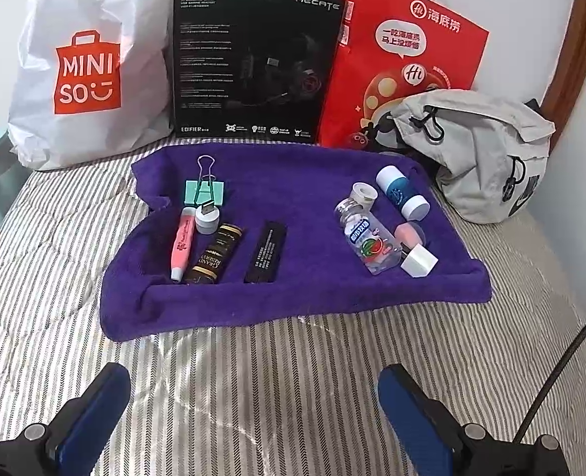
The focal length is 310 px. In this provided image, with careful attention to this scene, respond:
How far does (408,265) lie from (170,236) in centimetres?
23.7

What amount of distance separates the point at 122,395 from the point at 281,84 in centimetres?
40.3

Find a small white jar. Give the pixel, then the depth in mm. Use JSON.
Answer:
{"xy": [207, 220], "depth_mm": 280}

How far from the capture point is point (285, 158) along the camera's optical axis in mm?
376

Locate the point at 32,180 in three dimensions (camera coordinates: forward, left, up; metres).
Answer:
(0.320, 0.365, 0.098)

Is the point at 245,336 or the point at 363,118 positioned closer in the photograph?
the point at 245,336

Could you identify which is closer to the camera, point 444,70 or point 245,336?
point 245,336

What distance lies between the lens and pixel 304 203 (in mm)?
352

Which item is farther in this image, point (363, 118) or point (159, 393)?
point (363, 118)

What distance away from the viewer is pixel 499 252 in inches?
15.18

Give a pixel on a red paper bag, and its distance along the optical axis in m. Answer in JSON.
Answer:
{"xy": [406, 56], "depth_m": 0.346}

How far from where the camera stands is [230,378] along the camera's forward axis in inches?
8.27

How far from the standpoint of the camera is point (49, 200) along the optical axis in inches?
11.80

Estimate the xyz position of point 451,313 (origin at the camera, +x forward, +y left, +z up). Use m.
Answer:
(0.290, -0.171, -0.073)

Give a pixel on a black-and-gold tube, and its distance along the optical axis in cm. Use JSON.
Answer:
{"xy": [216, 254], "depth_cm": 26.8}

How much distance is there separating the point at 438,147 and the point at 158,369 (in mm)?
398

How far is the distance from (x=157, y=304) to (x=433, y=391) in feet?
0.799

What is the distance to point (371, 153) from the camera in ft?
1.315

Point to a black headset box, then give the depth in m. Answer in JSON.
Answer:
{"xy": [255, 66], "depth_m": 0.360}

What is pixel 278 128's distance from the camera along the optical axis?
43.6cm

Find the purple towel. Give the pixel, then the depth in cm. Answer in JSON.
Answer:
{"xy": [310, 292], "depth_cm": 23.5}

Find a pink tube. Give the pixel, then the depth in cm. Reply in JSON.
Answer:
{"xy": [183, 244], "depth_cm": 26.8}

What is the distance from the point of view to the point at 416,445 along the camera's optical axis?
0.240 ft
